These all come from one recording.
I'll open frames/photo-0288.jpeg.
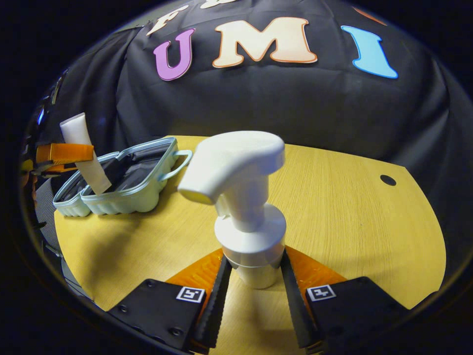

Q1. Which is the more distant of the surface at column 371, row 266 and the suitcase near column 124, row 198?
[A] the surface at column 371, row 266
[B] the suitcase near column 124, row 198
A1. [B]

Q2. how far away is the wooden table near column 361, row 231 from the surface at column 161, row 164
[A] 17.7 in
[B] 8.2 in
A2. [A]

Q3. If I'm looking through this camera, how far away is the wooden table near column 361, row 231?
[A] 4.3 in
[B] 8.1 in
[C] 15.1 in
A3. [B]

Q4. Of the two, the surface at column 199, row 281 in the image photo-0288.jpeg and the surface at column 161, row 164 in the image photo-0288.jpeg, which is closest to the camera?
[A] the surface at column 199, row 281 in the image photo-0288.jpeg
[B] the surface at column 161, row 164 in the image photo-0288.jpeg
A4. [A]

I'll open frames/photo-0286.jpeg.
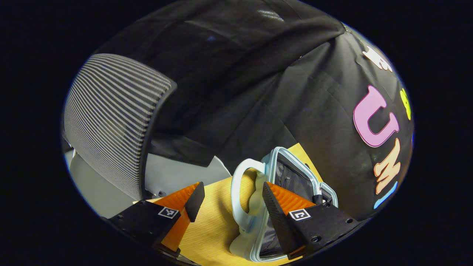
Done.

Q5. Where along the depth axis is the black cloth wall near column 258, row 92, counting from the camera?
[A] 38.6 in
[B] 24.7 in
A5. [B]

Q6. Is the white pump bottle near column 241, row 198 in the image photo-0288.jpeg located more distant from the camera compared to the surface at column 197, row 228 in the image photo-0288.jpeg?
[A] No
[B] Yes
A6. [A]

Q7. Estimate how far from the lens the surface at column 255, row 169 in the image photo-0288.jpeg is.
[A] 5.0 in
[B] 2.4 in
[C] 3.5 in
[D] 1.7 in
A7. [B]

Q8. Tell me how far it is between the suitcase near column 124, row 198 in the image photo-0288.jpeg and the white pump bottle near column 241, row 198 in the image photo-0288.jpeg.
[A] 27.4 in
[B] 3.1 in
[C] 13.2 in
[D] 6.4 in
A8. [C]

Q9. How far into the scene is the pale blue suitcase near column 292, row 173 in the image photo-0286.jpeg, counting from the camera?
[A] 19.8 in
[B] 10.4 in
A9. [B]

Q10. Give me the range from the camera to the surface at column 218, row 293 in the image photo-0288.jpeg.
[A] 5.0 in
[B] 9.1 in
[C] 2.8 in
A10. [C]

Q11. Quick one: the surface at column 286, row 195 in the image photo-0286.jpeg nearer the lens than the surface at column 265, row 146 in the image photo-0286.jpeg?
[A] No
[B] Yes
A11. [B]

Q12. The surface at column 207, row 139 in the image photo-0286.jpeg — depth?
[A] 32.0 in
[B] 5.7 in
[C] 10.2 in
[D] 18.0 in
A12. [A]

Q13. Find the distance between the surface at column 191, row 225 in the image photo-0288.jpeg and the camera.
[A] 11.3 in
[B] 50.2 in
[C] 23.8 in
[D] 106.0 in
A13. [A]

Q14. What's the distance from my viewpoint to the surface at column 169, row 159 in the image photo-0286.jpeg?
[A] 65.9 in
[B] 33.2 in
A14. [B]

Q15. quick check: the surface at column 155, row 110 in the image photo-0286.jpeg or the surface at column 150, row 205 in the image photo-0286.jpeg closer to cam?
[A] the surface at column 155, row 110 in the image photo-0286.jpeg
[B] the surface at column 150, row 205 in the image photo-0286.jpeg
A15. [B]

